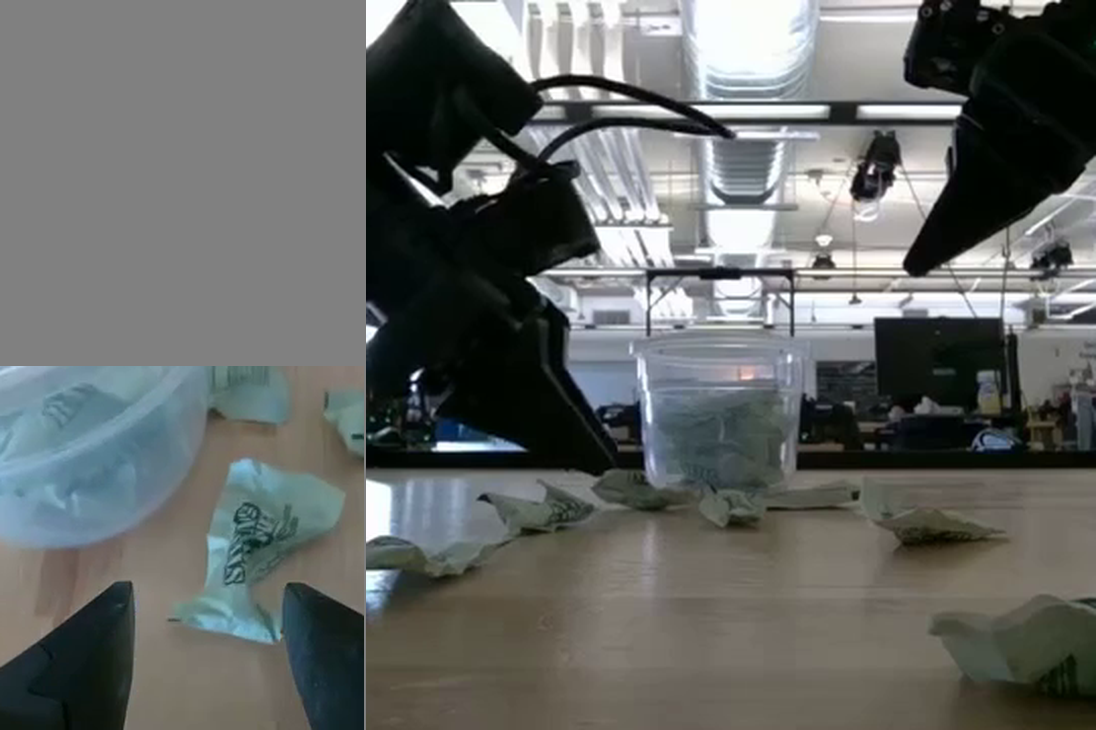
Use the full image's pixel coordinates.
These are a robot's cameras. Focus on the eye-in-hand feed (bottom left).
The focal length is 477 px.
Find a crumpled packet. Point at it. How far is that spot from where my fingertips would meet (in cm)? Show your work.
Where the fingertips would meet: at (210, 603), depth ~ 11.0 cm
Crumpled packet: at (259, 538), depth ~ 12.9 cm
Forward = object depth - fingertip depth = 12.9 - 11.0 = 1.9 cm
Right of the fingertips ~ 1.5 cm
Down from the fingertips ~ -1.4 cm
Straight-line distance = sqrt(forward**2 + right**2 + down**2) = sqrt(1.9**2 + 1.5**2 + (-1.4)**2) = 2.8 cm
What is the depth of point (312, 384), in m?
0.16
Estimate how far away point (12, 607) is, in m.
0.14
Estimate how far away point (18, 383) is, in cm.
6.0
